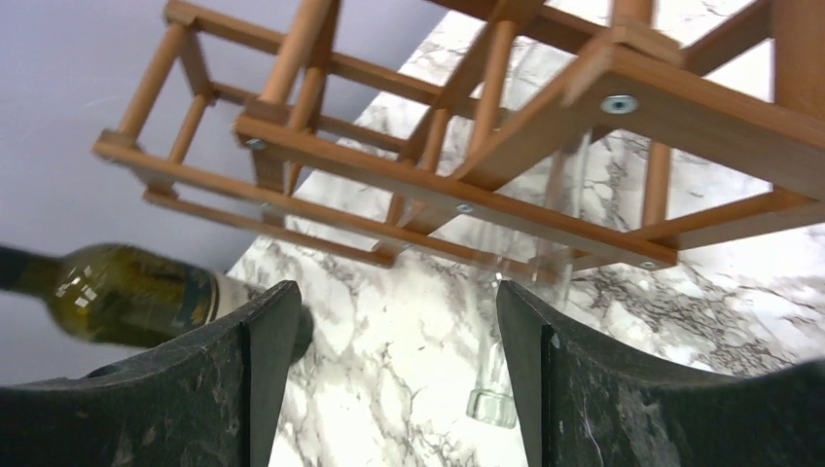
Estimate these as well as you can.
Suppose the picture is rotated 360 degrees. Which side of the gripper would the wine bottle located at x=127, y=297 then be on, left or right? left
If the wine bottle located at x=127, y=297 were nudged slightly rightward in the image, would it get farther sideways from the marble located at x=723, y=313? no
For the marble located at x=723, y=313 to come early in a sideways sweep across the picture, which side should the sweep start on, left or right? right
